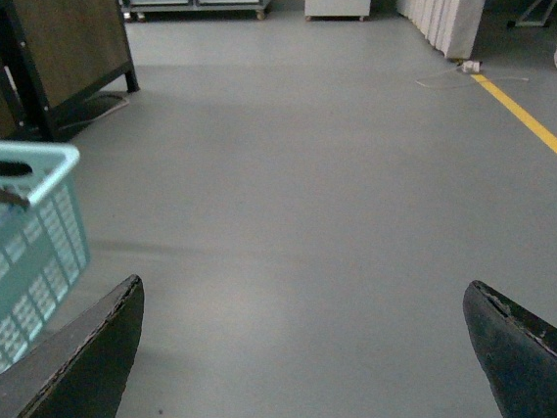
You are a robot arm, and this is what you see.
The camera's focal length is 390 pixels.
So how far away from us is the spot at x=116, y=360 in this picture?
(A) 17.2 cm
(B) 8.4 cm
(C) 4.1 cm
B
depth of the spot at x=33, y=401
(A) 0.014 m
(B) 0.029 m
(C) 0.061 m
C
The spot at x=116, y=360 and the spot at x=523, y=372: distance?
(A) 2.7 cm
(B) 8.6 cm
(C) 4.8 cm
B
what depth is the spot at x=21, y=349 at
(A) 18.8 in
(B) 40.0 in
A
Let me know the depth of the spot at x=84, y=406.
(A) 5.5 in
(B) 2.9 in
B
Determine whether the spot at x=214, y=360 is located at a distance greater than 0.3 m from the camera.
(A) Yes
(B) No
A
